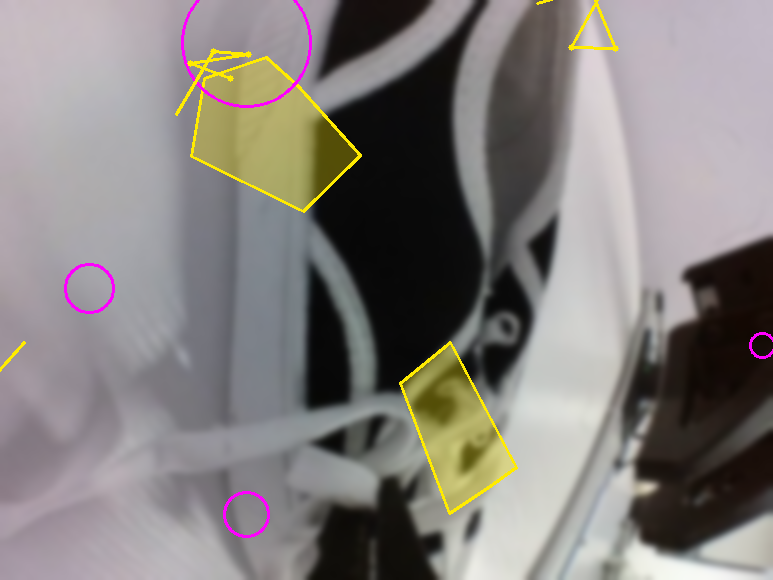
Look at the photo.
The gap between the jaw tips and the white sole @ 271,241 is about 6.6 cm.
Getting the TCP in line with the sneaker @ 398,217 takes 0.5 cm to the right and 6.4 cm up.
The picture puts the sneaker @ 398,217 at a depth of 8.3 cm.
